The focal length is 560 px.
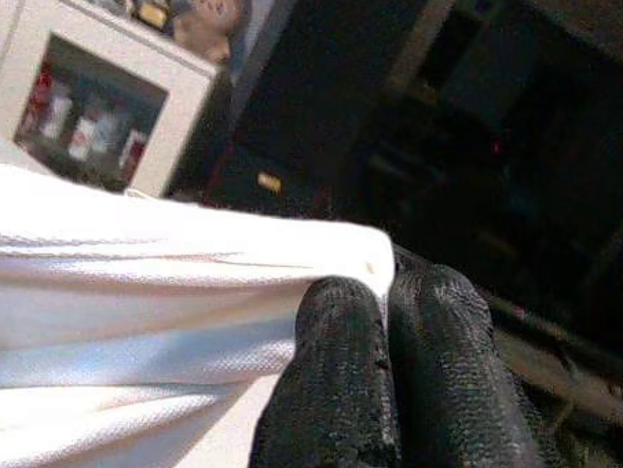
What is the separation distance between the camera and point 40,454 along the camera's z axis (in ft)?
0.37

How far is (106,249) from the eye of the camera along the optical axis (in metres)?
0.10

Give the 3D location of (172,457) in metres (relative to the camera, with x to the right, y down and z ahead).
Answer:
(-0.030, 0.049, 0.121)

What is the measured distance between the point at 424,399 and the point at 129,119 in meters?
1.23

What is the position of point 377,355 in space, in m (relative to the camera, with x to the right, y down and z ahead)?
(0.008, 0.015, 0.068)

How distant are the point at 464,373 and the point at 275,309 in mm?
47

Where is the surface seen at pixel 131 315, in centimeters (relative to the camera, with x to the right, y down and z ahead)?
(-3.4, 1.6, 10.7)

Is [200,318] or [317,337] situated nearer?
[317,337]

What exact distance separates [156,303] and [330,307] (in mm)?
40

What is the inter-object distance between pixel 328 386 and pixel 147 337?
0.195ft

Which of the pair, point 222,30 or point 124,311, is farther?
point 222,30

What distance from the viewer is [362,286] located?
0.09 metres

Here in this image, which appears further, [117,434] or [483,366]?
[117,434]

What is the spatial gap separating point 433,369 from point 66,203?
0.07 meters

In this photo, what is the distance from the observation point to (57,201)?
0.10 m

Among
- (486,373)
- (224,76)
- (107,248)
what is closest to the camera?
(486,373)

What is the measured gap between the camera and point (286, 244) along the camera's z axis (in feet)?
0.32

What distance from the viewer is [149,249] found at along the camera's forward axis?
0.10 m

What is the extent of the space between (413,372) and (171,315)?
54 mm

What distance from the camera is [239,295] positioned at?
0.10 metres

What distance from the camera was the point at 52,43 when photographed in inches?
42.82

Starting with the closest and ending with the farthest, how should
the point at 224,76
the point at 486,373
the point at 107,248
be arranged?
1. the point at 486,373
2. the point at 107,248
3. the point at 224,76

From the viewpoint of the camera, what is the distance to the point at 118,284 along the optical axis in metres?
0.10
